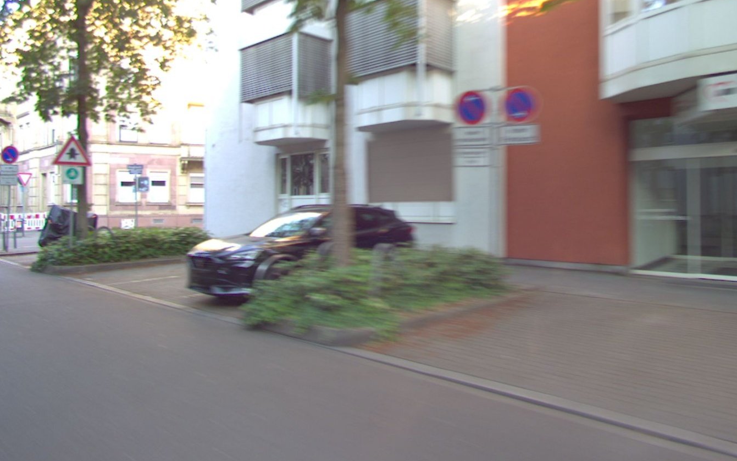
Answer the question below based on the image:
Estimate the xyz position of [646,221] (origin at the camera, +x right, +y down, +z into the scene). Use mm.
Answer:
(5904, -169, 11240)

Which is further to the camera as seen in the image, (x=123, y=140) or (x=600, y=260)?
(x=123, y=140)

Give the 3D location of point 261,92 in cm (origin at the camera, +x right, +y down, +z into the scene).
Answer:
(-315, -400, 1645)

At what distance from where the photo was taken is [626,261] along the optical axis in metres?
10.4

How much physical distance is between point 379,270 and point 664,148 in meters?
6.73

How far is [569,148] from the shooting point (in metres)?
11.1

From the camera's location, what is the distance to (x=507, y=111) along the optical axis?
28.6 feet

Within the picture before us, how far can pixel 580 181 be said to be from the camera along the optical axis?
36.0 ft

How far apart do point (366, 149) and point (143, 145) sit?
2399cm

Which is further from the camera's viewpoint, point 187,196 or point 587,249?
point 187,196

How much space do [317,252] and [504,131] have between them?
3.56 m

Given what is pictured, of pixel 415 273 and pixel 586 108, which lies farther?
pixel 586 108

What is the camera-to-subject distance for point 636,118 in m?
10.5

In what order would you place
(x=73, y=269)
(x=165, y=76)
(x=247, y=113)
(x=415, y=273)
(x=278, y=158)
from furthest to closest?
(x=247, y=113), (x=278, y=158), (x=165, y=76), (x=73, y=269), (x=415, y=273)

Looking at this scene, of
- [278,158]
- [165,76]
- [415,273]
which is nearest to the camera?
[415,273]

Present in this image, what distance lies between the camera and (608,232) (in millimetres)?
10597

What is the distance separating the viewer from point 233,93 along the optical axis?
20093mm

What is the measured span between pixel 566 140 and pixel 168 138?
29.4 m

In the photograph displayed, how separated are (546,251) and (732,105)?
4739 mm

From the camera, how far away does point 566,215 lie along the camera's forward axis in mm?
11218

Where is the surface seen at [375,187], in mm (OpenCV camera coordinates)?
(217, -1130, 14961)

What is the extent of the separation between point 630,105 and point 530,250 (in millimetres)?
3588

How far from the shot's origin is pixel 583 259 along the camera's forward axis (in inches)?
432
